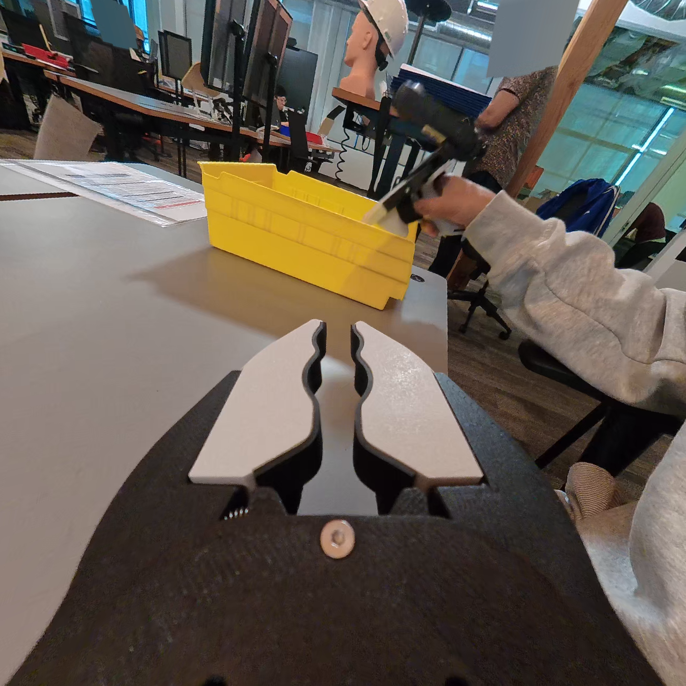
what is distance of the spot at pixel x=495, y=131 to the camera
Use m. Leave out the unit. 1.491
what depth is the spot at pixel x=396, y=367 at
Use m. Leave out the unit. 0.096
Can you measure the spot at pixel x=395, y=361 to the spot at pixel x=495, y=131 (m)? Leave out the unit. 1.936
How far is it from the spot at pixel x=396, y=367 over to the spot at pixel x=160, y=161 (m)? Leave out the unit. 5.057
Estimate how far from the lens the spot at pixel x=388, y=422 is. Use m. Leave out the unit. 0.076
